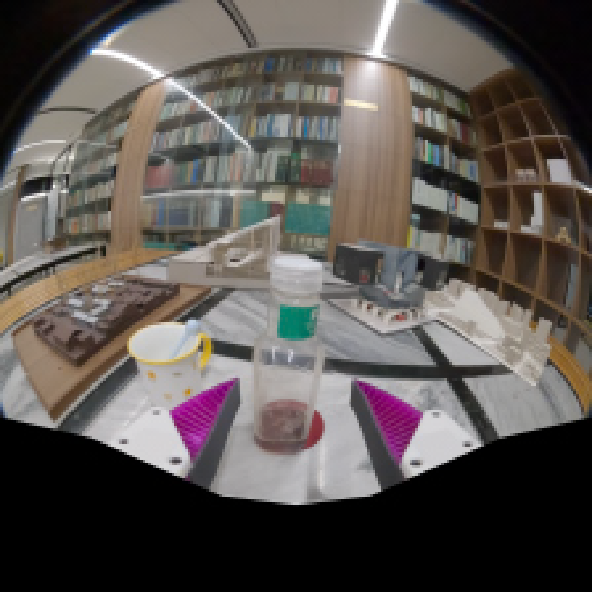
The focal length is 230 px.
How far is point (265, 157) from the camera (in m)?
1.955
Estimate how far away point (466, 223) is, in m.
2.105
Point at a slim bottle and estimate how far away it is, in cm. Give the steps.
Location: (289, 358)
Edges: (255, 354), (323, 354)
Size in the image = 323 − 255 = 68 px
True size ≈ 5.4 cm
Depth = focal length × true size ÷ size in the image = 230 × 5.4 ÷ 68 = 18.3 cm
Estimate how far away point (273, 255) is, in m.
0.796
